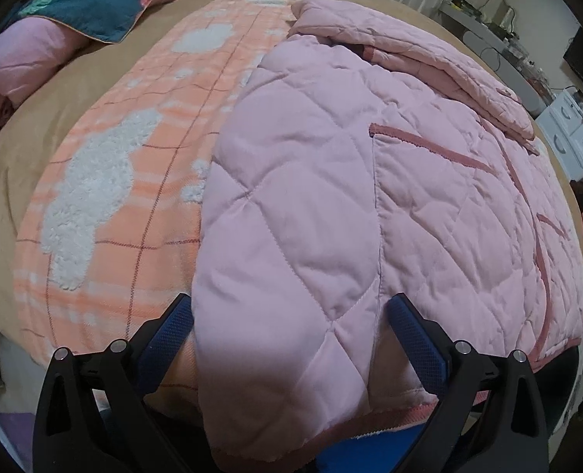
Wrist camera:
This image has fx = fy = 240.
Okay, how far behind the spot at pixel (267, 258) does the spot at pixel (263, 124) sit?
around 2.7 cm
What's the depth of the spot at pixel (479, 150) in this frame?
around 16.7 cm
Need to know if the spot at pixel (304, 435) is further from the camera than the spot at pixel (486, 177).
no
Camera distance of the spot at pixel (106, 137)?
around 14.0 cm
What is the distance between the spot at pixel (250, 122) and the spot at pixel (486, 177), measured point to point?
around 18.4 cm
Range to the spot at pixel (250, 122)?
around 12.1 cm
What's the spatial distance between the spot at pixel (106, 137) and the spot at pixel (263, 124)?
around 14.2 cm
